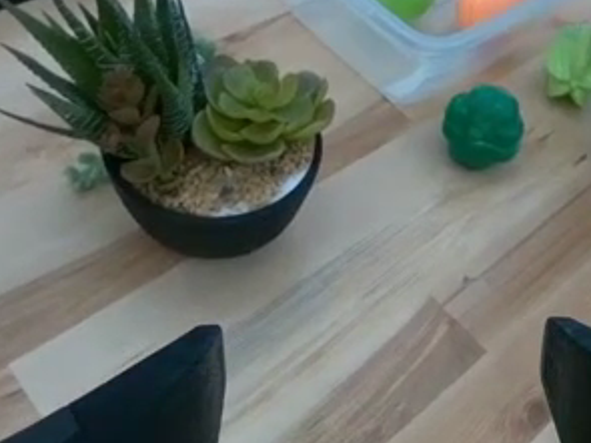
Work out how far the spot at pixel [433, 59] is from the spot at pixel [139, 225]. (in centimeters) Just the number.
=> 18.6
Please estimate how far the spot at pixel [233, 167] lies from the spot at pixel [111, 67]. (in centimeters) Just the number.
=> 6.6
Report the depth value at the spot at pixel [111, 67]. (in centimeters) Just the number.
=> 26.8
Which is at a greater distance from the camera, the spot at pixel [77, 127] or the spot at pixel [343, 155]?
=> spot at pixel [343, 155]
Which of the spot at pixel [233, 167] and the spot at pixel [433, 59] is at the greater distance from the camera?
=> spot at pixel [433, 59]
Can you tell how far the spot at pixel [139, 225] is from the camera? (in centimeters) Just the number.
=> 30.9
Find the depth of the spot at pixel [405, 253]. (in centimeters) Just the number.
=> 35.3
The spot at pixel [77, 127] from the spot at pixel [343, 155], distance? (in centimeters) Just the number.
=> 16.9
